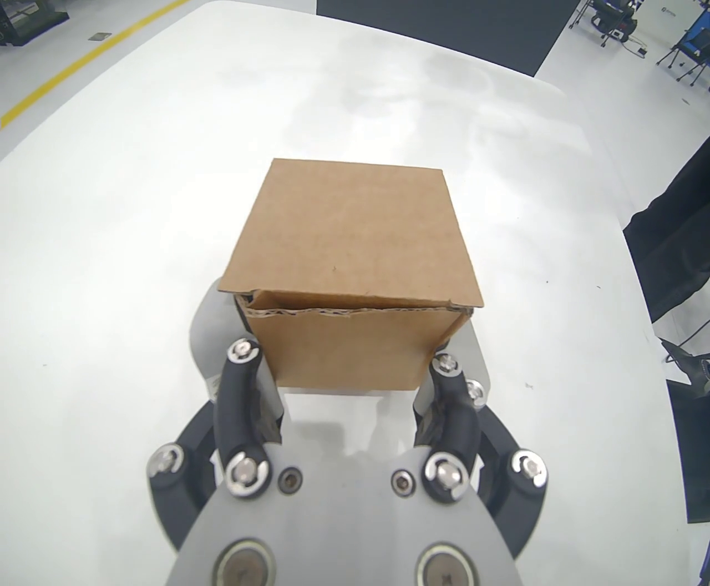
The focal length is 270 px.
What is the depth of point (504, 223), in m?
0.24
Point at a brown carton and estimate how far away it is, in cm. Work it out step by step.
Location: (348, 273)
Endpoints: (225, 269), (477, 284)
Size in pixels = sqrt((477 - 225)**2 + (284 - 269)**2) = 252 px
Physical size ~ 8.1 cm
Distance = focal length * physical size / size in pixels = 270 * 8.1 / 252 = 8.7 cm
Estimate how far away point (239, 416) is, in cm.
7.2
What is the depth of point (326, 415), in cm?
15.1
